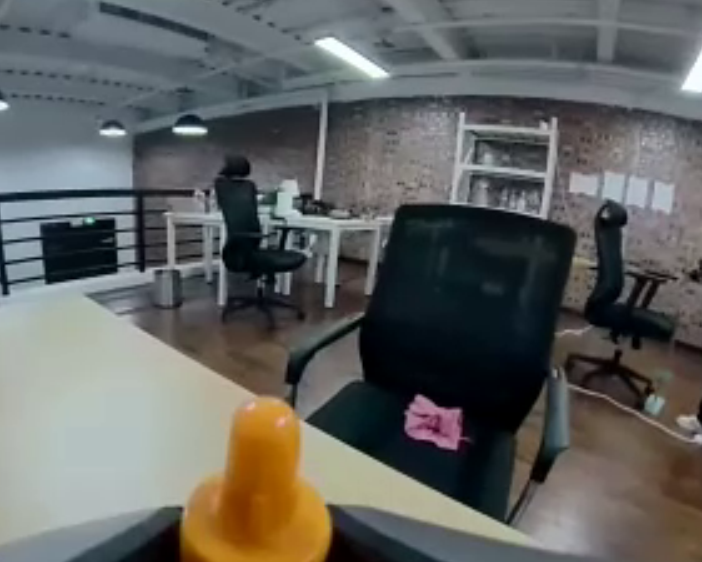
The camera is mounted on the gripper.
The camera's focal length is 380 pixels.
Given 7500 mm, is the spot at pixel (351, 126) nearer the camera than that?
yep
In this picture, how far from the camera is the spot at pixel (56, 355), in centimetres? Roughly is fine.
approx. 38 cm
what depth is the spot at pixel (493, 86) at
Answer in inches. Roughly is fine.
approx. 168 in
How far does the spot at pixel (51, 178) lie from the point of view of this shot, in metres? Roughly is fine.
approx. 4.64 m
